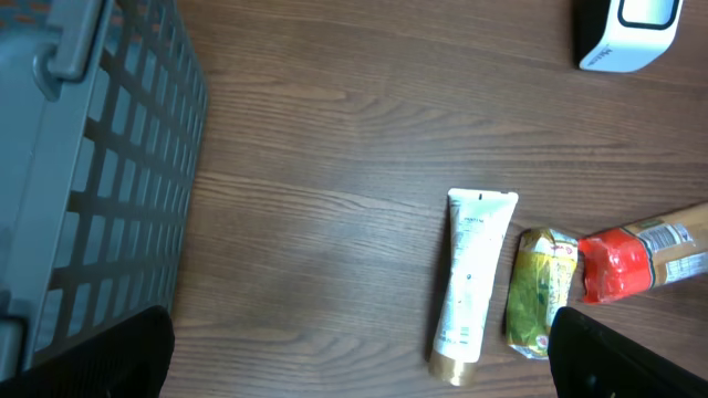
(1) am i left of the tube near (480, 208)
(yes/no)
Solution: Yes
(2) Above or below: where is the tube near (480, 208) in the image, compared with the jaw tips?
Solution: Above
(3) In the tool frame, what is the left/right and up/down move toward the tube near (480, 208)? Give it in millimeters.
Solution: 138 millimeters to the right, then 111 millimeters down
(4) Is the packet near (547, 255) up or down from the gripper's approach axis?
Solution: Down
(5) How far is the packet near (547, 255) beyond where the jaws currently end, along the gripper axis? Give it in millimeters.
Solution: About 250 millimeters
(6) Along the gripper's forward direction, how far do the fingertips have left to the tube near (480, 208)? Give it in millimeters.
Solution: About 282 millimeters
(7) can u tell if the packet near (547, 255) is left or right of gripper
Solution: Right
